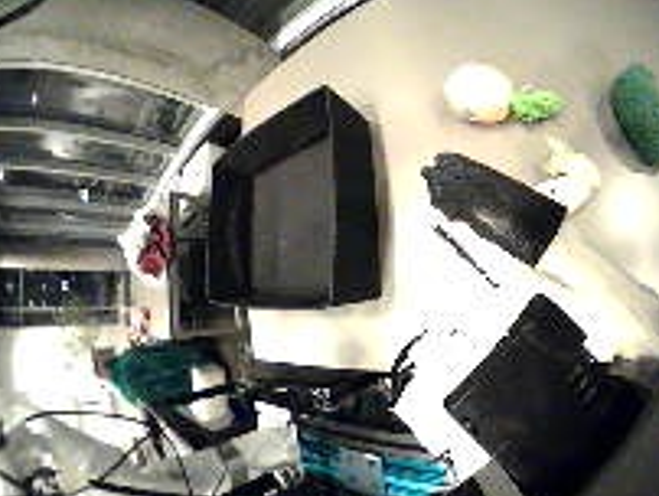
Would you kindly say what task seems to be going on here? Possibly a robot picking up items
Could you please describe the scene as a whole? A strongly curved wide-angle view shows a pale surface with an open black box on it and a black gripper reaching in from the right. Near the top right are a round pale item with a leafy green end and a dark green rounded item. The left and lower parts are cluttered with cables, teal-coloured items and other objects in a room.
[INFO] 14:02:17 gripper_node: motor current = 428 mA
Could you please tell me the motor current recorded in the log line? The recorded motor current is 428 mA.
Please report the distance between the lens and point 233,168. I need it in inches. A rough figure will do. Around 26in.
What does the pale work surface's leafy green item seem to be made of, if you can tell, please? Unclear; possibly plastic or real plant matter
